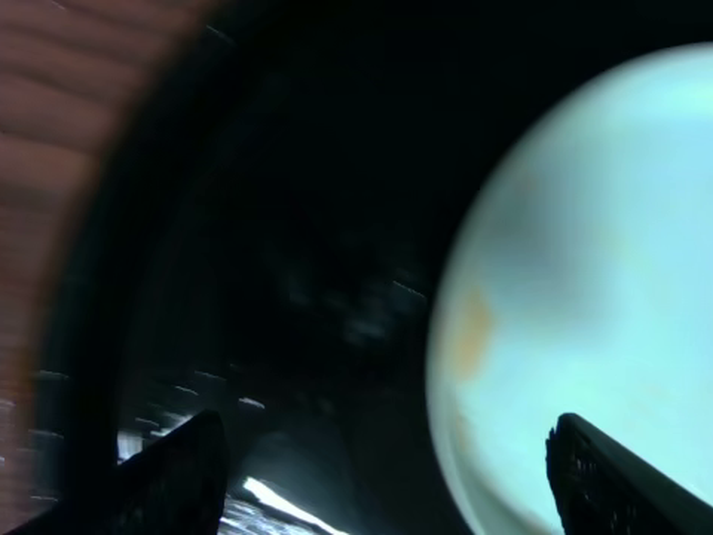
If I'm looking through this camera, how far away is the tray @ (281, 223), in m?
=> 0.149 meters
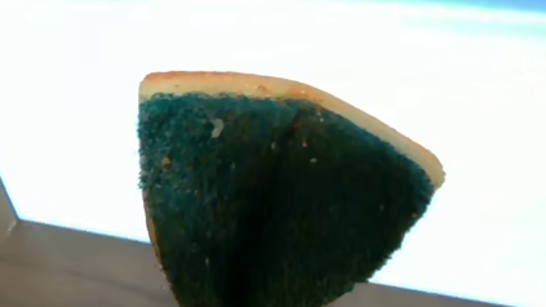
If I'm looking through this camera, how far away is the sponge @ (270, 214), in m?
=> 0.068 meters
